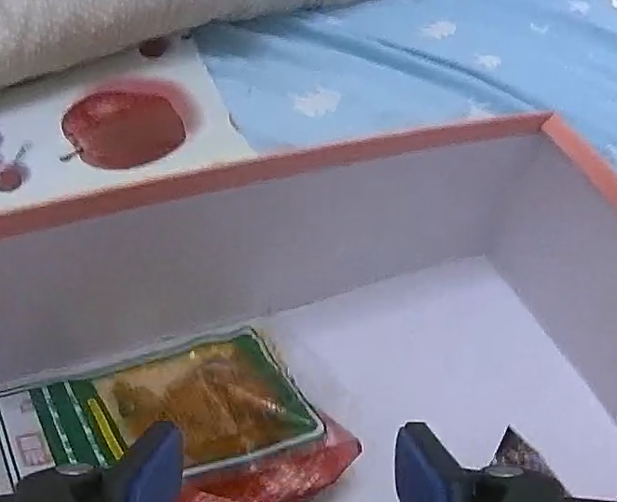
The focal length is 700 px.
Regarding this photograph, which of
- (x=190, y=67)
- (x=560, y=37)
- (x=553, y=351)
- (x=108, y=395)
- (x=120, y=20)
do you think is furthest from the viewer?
(x=560, y=37)

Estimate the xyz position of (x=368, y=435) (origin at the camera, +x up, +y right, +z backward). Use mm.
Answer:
(-94, 31, -347)

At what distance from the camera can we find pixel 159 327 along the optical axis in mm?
348

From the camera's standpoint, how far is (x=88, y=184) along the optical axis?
42.3 cm

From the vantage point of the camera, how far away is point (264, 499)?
11.46 inches

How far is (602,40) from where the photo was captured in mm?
724

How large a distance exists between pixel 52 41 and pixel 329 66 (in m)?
0.223

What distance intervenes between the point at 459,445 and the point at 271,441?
0.367 feet

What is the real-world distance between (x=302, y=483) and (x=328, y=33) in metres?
0.408

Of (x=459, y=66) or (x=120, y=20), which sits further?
(x=459, y=66)

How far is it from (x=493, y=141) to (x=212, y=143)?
196 mm

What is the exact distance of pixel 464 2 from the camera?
2.273ft

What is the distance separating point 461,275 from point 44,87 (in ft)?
1.053

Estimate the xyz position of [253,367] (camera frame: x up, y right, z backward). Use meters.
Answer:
(-0.055, -0.026, -0.330)

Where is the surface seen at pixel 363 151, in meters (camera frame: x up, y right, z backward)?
(0.047, 0.026, -0.329)

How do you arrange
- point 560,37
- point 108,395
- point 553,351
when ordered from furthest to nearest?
1. point 560,37
2. point 553,351
3. point 108,395

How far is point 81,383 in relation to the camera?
32.9 cm

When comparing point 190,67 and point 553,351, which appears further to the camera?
point 190,67

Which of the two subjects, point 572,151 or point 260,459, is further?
point 572,151

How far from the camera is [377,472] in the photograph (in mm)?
334

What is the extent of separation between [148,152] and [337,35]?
219 millimetres

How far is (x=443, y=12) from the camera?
667mm

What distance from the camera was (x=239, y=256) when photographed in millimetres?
336
